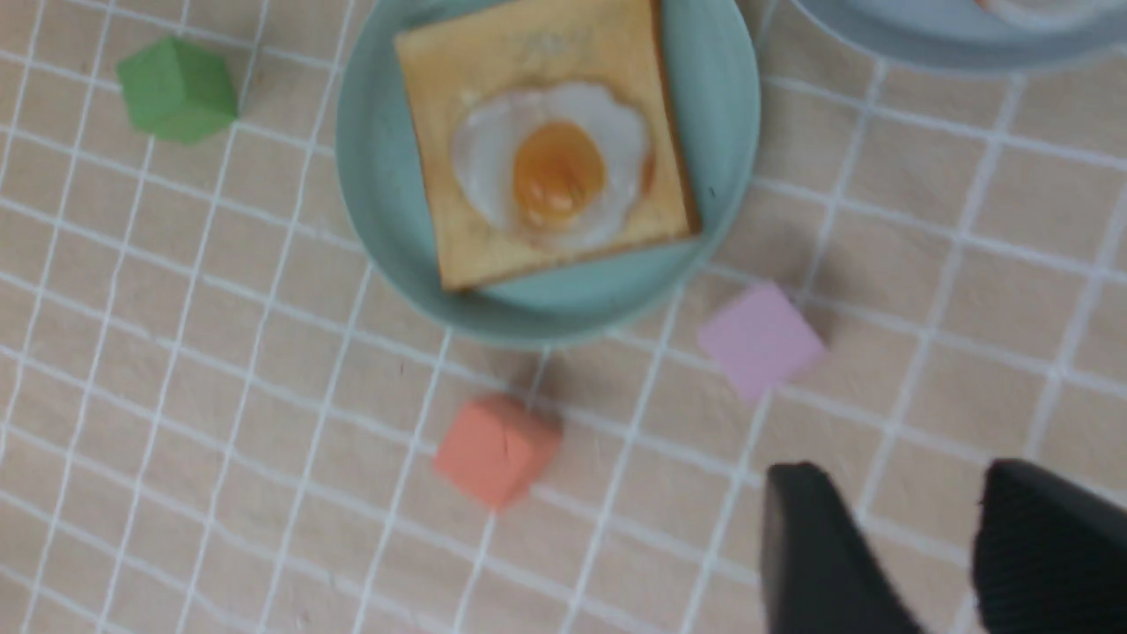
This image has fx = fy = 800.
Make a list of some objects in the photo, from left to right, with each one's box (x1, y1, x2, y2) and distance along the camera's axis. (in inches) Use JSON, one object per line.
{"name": "green block", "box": [116, 36, 238, 144], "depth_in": 14.6}
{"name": "teal plate", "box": [336, 0, 760, 348], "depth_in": 12.7}
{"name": "bread slice", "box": [395, 0, 700, 291], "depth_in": 13.5}
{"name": "red block", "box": [433, 394, 562, 511], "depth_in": 12.8}
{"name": "fried egg", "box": [451, 81, 652, 250], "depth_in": 12.5}
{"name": "pink block", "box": [698, 284, 825, 402], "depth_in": 11.5}

